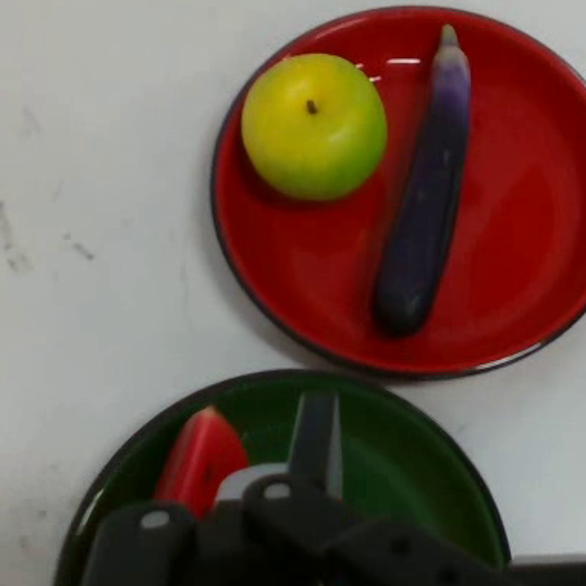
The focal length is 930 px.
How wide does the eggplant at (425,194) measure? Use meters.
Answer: 0.030 meters
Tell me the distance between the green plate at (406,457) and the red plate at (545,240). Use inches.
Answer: 6.1 inches
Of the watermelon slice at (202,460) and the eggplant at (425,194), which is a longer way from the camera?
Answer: The eggplant
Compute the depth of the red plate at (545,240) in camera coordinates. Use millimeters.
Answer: 538 millimeters
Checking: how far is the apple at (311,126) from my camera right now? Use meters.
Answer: 0.504 meters
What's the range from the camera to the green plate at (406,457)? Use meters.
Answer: 0.470 meters
